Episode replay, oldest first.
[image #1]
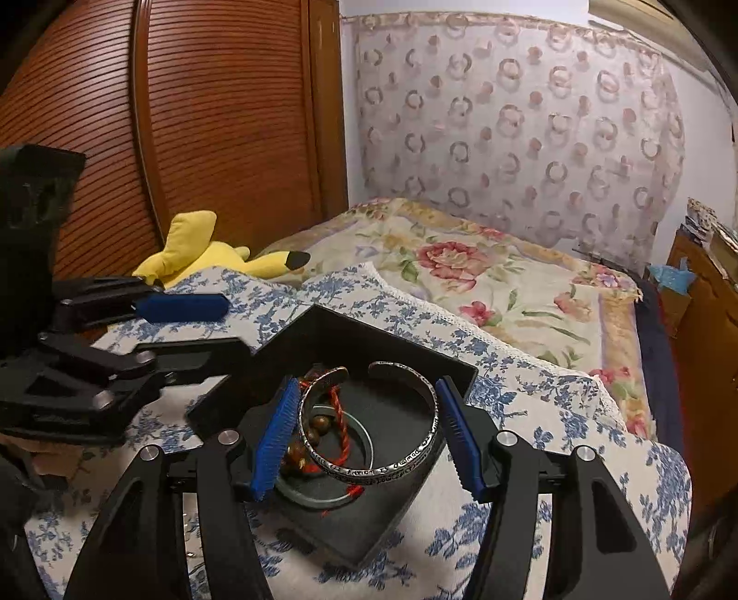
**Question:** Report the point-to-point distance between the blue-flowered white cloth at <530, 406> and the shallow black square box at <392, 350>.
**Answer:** 12.4 centimetres

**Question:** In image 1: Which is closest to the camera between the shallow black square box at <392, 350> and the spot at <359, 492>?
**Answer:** the spot at <359, 492>

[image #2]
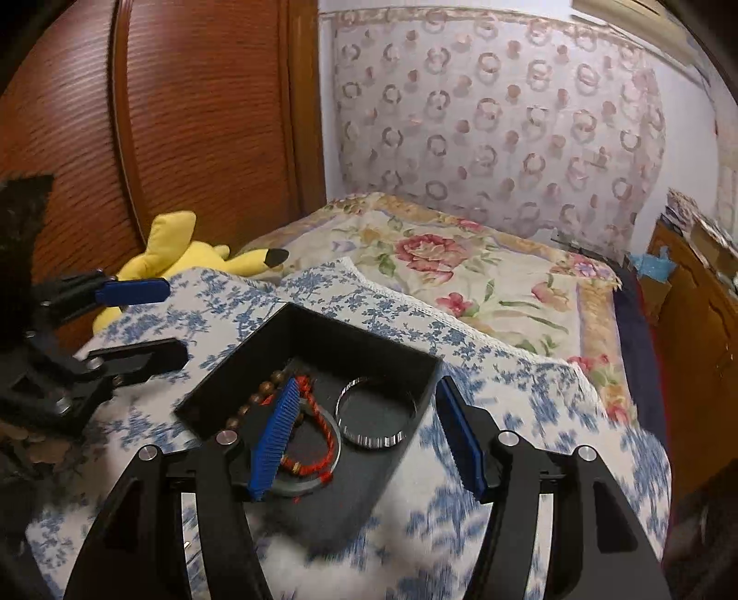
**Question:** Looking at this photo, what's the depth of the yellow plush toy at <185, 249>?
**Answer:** 56.3 centimetres

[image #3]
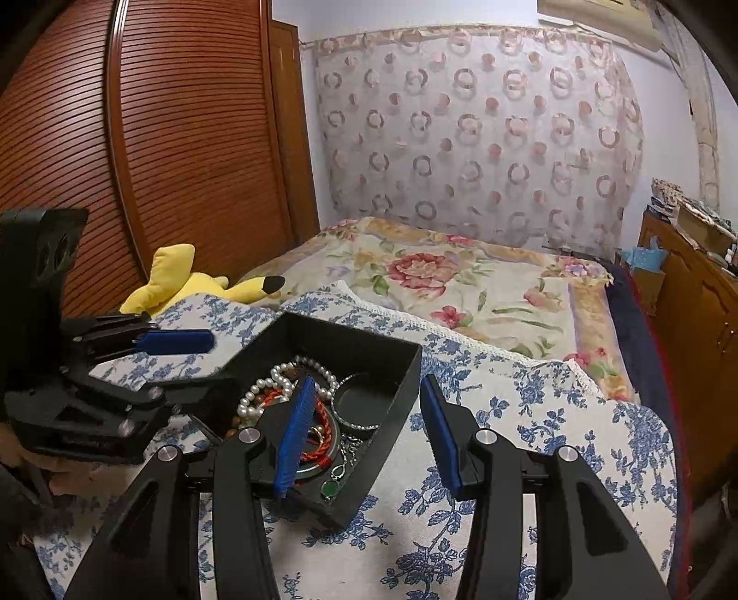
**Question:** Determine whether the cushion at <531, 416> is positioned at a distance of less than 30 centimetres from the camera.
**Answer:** yes

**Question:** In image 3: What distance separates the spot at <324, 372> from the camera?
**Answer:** 25.1 centimetres

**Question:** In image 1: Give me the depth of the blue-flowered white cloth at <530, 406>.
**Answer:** 19.2 centimetres

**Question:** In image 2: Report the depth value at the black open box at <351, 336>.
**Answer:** 20.4 centimetres

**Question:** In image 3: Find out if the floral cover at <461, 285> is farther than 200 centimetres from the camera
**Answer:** no

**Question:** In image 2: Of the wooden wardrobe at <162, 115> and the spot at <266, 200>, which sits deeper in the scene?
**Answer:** the spot at <266, 200>

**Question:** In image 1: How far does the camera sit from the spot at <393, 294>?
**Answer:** 74.5 centimetres

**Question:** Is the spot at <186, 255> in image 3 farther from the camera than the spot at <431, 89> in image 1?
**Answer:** no

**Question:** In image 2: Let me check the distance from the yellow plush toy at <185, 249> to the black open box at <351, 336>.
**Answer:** 57.8 centimetres

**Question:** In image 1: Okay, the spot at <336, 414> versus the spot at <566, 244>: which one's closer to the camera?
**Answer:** the spot at <336, 414>

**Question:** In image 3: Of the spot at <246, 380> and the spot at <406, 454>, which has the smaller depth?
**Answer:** the spot at <406, 454>

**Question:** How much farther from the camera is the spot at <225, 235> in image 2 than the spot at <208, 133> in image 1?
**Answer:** 27.8 centimetres

